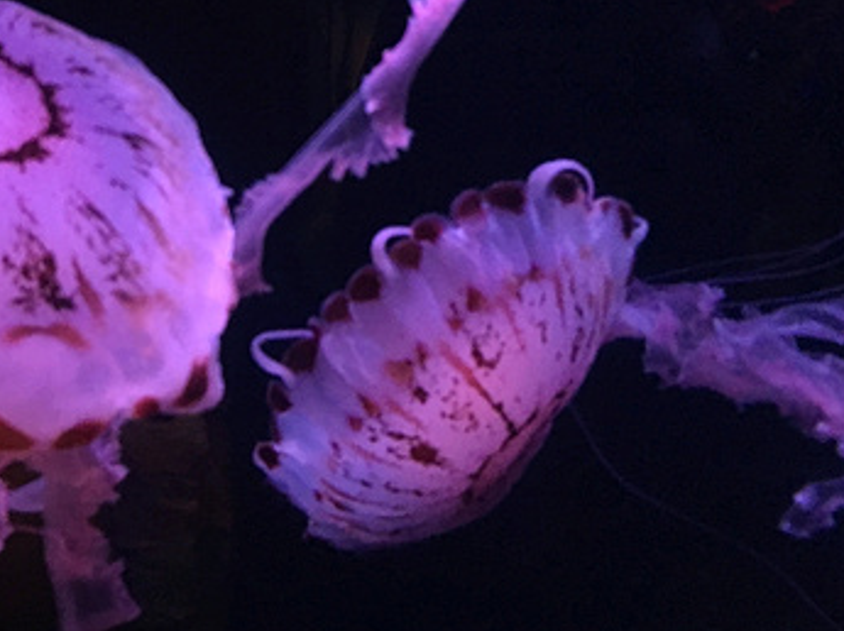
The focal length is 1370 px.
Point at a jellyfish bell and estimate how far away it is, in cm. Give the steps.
Position in the image: (446, 358)
Edge pixels: (304, 509), (598, 201)
Apparent size = sqrt((598 - 304)^2 + (509 - 201)^2) = 426 px
Actual size: about 13.0 cm
Distance = focal length * actual size / apparent size = 1370 * 13.0 / 426 = 41.8 cm
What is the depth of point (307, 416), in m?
0.417
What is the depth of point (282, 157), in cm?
42.0
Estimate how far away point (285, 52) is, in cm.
42.2
